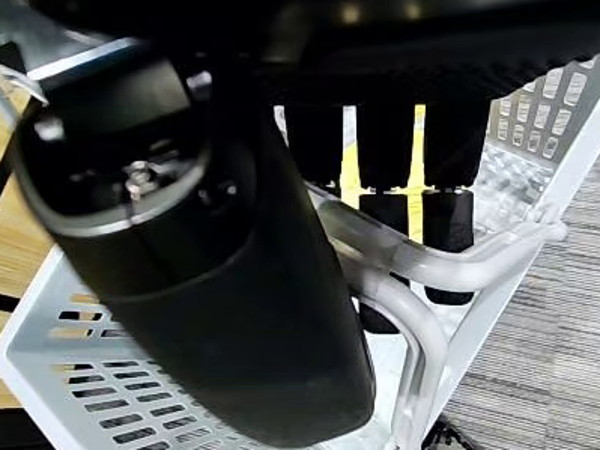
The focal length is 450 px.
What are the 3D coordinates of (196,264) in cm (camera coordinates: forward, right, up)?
(6.2, -1.4, -0.5)

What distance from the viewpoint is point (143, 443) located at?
0.310m

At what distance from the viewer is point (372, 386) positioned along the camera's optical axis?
0.101m

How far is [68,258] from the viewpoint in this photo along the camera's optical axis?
0.214ft

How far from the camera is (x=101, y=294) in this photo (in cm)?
6.8

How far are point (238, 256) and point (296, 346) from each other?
0.073ft

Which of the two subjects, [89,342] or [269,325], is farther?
[89,342]

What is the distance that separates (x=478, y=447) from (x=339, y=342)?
56.4cm

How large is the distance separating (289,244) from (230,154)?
16 millimetres

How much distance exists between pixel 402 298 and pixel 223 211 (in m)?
0.057

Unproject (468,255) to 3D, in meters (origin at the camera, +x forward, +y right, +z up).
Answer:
(0.110, 0.043, -0.008)

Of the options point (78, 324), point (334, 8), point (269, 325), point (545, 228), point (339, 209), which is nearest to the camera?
point (334, 8)

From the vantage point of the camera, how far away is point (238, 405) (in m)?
0.084

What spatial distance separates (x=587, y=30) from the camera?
55 mm

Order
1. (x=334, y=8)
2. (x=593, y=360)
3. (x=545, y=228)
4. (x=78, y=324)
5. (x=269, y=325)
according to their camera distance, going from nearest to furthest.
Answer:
1. (x=334, y=8)
2. (x=269, y=325)
3. (x=545, y=228)
4. (x=78, y=324)
5. (x=593, y=360)

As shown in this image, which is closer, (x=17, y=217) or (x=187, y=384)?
(x=187, y=384)

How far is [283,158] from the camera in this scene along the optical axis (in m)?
0.069

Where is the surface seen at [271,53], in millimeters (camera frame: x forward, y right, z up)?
(58, -3, 21)

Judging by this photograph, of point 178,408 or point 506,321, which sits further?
point 506,321

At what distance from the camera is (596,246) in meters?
0.586

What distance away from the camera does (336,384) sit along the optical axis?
87 millimetres

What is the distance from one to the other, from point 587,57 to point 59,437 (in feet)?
1.115

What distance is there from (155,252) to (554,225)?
0.152 meters
